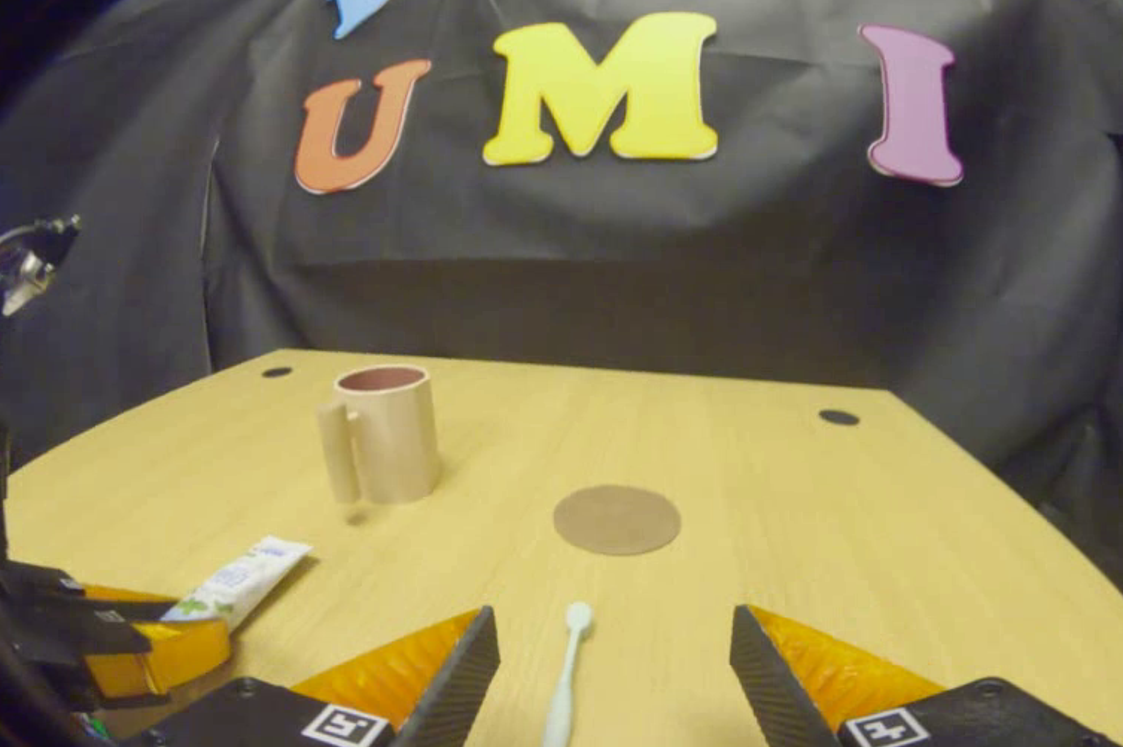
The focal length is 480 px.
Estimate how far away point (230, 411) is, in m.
0.479
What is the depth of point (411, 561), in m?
0.272
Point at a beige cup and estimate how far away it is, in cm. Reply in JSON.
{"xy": [376, 415], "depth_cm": 30.7}
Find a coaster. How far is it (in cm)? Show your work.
Position in the image: (614, 520)
Edge pixels: (554, 520), (679, 520)
Span in pixels = 679 - 554 = 125 px
Real span ≈ 9.2 cm
Distance = focal length * real span / span in pixels = 480 * 9.2 / 125 = 35.3 cm
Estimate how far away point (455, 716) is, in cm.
9.1
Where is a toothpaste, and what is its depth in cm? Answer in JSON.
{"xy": [264, 560], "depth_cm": 22.2}
